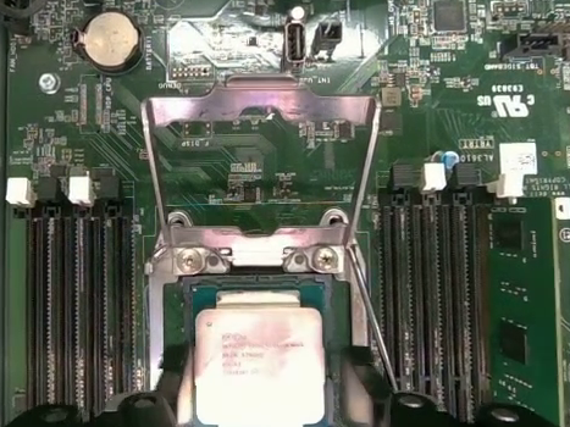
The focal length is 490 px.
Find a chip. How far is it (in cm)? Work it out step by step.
Location: (449, 15)
Opposite edges: (434, 16), (466, 14)
Apparent size = sqrt((466 - 434)^2 + (16 - 14)^2) = 32 px
Physical size ≈ 1.2 cm
Depth = focal length * physical size / apparent size = 490 * 1.2 / 32 = 18.4 cm
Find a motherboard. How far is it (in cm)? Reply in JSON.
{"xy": [490, 220], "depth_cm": 16.0}
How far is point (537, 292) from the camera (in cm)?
14.1
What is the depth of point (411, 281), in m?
0.167
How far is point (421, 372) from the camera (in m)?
0.166
